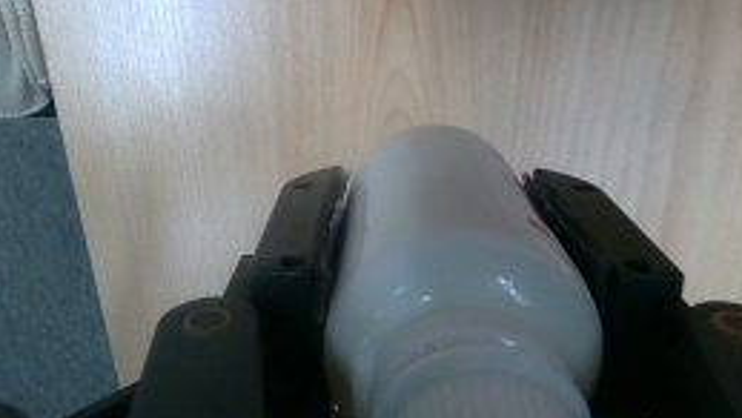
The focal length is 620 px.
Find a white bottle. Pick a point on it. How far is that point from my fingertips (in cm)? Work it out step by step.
Where the fingertips would meet: at (423, 242), depth ~ 11.2 cm
White bottle: at (462, 330), depth ~ 6.7 cm
Forward = object depth - fingertip depth = 6.7 - 11.2 = -4.5 cm
Right of the fingertips ~ 0.1 cm
Down from the fingertips ~ 0.6 cm
Distance = sqrt(forward**2 + right**2 + down**2) = sqrt((-4.5)**2 + 0.1**2 + 0.6**2) = 4.5 cm
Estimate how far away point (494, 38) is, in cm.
22.5
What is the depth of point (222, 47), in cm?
22.1
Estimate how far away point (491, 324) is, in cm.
6.7
